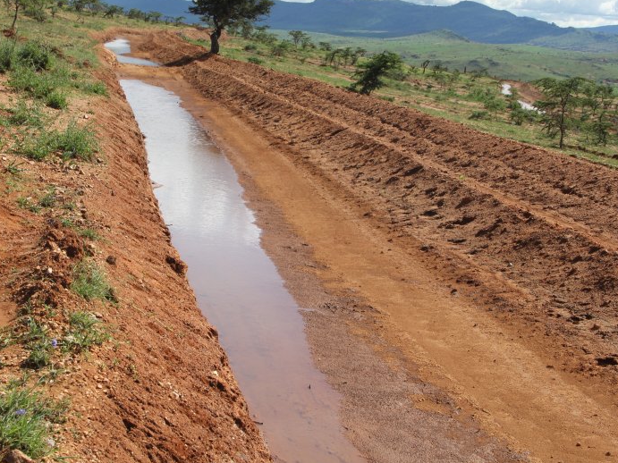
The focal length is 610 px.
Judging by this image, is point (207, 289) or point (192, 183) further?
point (192, 183)

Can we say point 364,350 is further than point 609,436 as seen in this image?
Yes

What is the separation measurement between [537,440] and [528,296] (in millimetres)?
4024

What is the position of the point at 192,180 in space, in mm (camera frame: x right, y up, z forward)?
(-3594, 1564, 18740)

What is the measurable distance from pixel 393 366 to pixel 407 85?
4359 centimetres

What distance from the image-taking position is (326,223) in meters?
15.8

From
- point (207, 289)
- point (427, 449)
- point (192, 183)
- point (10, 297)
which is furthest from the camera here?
point (192, 183)

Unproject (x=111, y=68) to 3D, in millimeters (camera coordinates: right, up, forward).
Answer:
(-12605, 10412, 38545)

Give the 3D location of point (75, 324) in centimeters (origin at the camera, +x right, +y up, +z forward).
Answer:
(-235, -93, 612)

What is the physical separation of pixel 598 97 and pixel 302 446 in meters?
72.7

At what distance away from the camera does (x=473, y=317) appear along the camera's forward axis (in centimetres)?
1092

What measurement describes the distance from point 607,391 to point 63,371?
24.3ft

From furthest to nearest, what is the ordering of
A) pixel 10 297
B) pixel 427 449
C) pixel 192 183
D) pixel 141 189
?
pixel 192 183 > pixel 141 189 > pixel 427 449 > pixel 10 297

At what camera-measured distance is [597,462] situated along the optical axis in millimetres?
7464

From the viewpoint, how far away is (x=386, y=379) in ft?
29.7

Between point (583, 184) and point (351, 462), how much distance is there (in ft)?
36.9

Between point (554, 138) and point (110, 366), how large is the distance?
24.7 meters

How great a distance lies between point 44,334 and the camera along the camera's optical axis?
226 inches

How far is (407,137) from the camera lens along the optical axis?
22.0 metres

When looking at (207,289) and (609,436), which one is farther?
(207,289)

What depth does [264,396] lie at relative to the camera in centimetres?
848

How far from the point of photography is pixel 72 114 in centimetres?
1659

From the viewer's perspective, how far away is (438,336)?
10.3 meters
